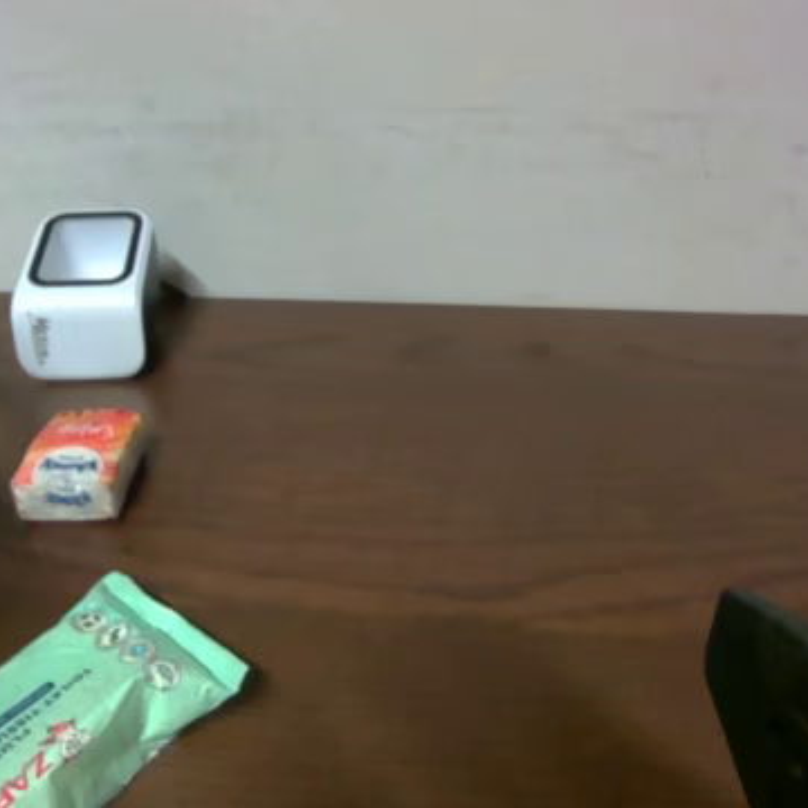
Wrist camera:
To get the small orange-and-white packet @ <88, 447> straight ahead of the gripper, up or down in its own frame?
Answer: down
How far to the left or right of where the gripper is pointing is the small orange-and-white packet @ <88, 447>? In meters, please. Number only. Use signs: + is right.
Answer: -0.122
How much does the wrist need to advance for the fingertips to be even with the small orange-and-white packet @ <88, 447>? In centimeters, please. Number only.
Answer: 25.1
